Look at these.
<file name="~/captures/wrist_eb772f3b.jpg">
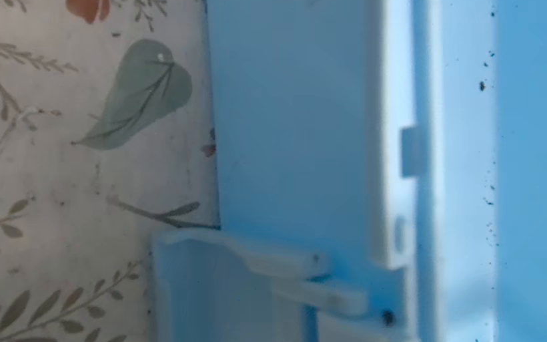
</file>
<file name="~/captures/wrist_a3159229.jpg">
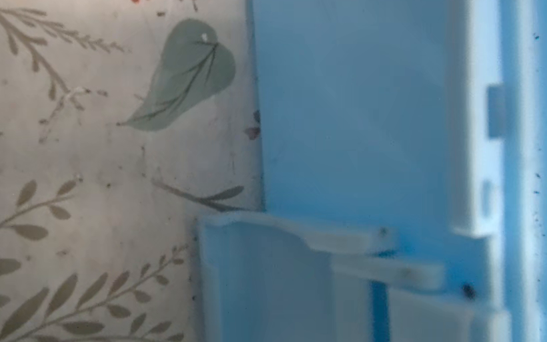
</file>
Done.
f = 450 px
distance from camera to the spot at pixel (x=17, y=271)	92 millimetres
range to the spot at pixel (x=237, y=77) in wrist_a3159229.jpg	123 millimetres
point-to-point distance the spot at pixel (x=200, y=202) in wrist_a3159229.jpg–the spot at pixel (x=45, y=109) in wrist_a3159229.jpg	43 millimetres
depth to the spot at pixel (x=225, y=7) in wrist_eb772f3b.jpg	113 millimetres
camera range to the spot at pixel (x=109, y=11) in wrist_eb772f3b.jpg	110 millimetres
